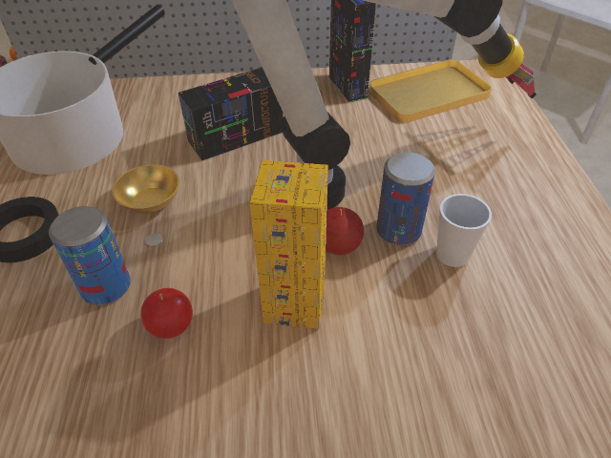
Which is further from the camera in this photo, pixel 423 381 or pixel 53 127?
pixel 53 127

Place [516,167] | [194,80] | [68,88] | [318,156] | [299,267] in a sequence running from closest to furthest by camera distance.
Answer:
[299,267] → [318,156] → [516,167] → [68,88] → [194,80]

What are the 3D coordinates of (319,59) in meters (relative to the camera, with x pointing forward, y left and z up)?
(1.445, -0.038, 0.463)

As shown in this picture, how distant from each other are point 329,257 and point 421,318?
0.502ft

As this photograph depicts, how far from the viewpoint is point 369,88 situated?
102.7 centimetres

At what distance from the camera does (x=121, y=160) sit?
89.6 cm

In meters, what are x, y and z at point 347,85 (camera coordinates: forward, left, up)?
(0.995, -0.080, 0.270)

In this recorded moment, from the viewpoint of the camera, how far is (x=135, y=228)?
2.576 ft

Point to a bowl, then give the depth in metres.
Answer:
(146, 188), 0.840 metres

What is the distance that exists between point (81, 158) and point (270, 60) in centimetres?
42.0

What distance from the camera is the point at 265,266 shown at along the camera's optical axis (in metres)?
0.585

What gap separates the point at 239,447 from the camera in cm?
56.1

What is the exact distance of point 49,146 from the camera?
83.2 cm

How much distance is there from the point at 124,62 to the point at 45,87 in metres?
0.481

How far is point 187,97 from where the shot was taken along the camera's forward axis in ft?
2.777

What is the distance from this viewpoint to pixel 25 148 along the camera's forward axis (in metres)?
0.834

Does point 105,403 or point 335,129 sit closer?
point 105,403

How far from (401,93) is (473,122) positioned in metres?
0.153
